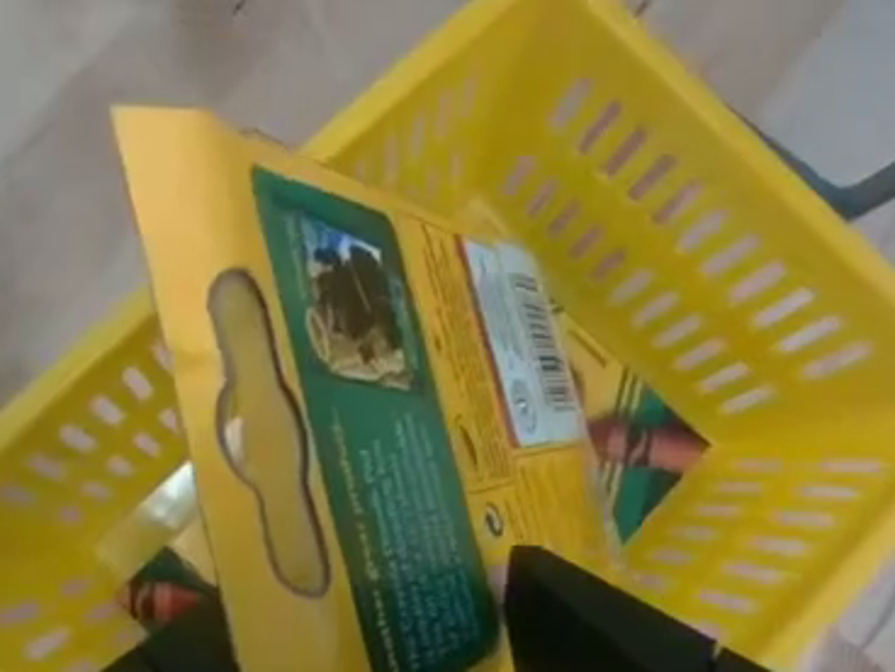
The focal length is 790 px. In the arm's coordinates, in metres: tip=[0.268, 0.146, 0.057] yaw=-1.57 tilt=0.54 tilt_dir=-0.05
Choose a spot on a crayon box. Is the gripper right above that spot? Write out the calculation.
Crayon box: pixel (368, 439)
Where the gripper would land: (408, 583)
Error right in the picture ≈ -0.008 m
Error up in the picture ≈ 0.015 m
Picture right, in the arm's axes = (cos(yaw), sin(yaw)) = (cos(-1.57), sin(-1.57)) = (0.001, -1.000)
Picture up, in the arm's axes = (-sin(yaw), cos(yaw)) = (1.000, 0.001)
Move = error right × picture right + error up × picture up = -0.008 × (0.001, -1.000) + 0.015 × (1.000, 0.001) = (0.015, 0.008) m
Target = tip + move = (0.268, 0.146) + (0.015, 0.008) = (0.283, 0.154) m
Length of the move = √(0.015² + 0.008²) = 0.017 m
Lined up (within 0.02 m)? 0.017 < 0.02, so yes
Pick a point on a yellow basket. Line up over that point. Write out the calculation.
Yellow basket: pixel (818, 290)
Where the gripper would land: (408, 583)
Error right in the picture ≈ 0.075 m
Error up in the picture ≈ 0.051 m
Picture right, in the arm's axes = (cos(yaw), sin(yaw)) = (cos(-1.57), sin(-1.57)) = (0.001, -1.000)
Picture up, in the arm's axes = (-sin(yaw), cos(yaw)) = (1.000, 0.001)
Move = error right × picture right + error up × picture up = 0.075 × (0.001, -1.000) + 0.051 × (1.000, 0.001) = (0.051, -0.075) m
Target = tip + move = (0.268, 0.146) + (0.051, -0.075) = (0.319, 0.071) m
Length of the move = √(0.051² + (-0.075)²) = 0.091 m
Lined up to begin with (within 0.02 m)? 0.091 ≥ 0.02, so no
